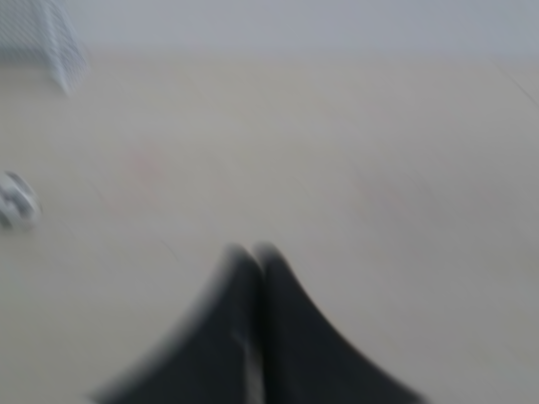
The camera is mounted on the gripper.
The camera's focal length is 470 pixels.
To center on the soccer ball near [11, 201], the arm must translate left.
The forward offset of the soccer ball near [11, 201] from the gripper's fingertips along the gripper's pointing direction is 227 mm.
